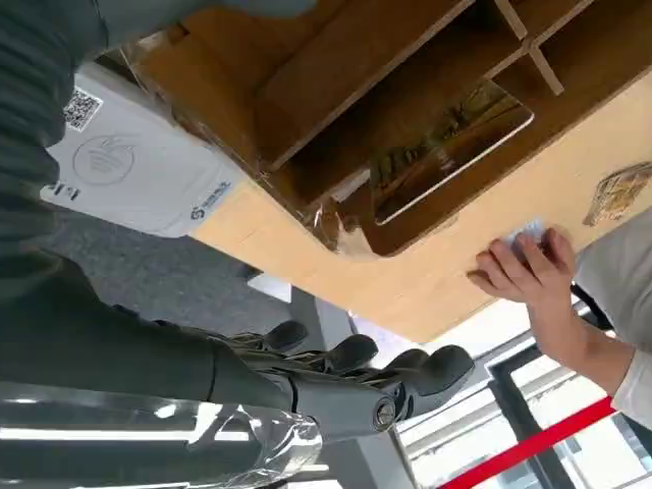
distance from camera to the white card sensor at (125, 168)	24.9 cm
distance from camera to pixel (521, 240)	49.4 cm
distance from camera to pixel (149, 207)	27.4 cm
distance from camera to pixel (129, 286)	151.2 cm
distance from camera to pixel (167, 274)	151.8 cm
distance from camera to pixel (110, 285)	148.4 cm
